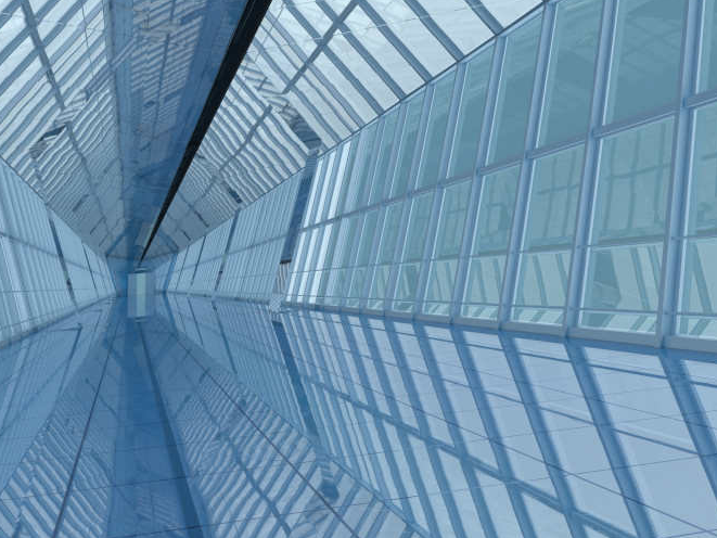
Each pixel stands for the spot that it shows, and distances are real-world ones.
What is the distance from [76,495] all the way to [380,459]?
4.50 feet

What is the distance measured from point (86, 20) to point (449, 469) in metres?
8.03

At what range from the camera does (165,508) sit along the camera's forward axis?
422cm

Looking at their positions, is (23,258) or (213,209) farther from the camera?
(213,209)

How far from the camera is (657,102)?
3916 cm

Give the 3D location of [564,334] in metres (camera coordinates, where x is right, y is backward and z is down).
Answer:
(2.28, -10.92, 0.67)

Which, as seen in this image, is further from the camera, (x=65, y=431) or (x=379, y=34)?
(x=379, y=34)

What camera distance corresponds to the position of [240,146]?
21.8 meters

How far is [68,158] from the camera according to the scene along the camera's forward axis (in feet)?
79.5

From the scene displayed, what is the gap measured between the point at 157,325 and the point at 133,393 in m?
13.6

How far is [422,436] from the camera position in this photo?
538 cm

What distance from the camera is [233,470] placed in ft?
16.0

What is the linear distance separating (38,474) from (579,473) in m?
2.68

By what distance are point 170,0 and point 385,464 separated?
6.30 metres

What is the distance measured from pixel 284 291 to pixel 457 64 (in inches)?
377

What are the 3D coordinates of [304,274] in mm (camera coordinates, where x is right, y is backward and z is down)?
(-1391, -24992, 96)

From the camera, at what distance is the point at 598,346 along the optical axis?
9527 millimetres

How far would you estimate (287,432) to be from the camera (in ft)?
19.3

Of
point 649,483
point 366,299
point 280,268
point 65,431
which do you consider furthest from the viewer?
point 280,268

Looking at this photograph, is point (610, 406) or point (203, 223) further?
point (203, 223)

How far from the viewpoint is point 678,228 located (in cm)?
909

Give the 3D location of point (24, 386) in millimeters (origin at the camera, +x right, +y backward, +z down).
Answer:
(-3268, -9930, 1065)

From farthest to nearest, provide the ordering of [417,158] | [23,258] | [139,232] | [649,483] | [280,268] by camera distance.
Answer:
[139,232], [280,268], [23,258], [417,158], [649,483]
